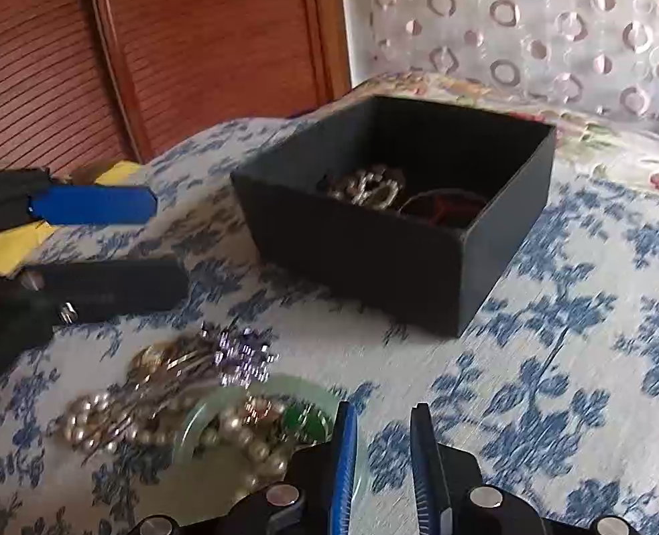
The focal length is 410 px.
**I'd like the distance from the camera to the cloth at pixel (653,399). Answer in cm. Tell me briefly.**
It's 12.3 cm away.

**I'd like the distance from the camera to the black open box at pixel (385,259). Answer in cm. Tell me briefly.**
It's 16.3 cm away.

**I'd like the distance from the camera to point (383,410). Answer in cm. Tell me briefly.**
It's 15.0 cm away.

**I'd like the distance from the camera to point (253,286). Answer in cm. Tell me briefly.**
It's 22.2 cm away.

**I'd like the distance from the camera to point (237,495). Answer in cm. Tell me briefly.**
It's 13.2 cm away.

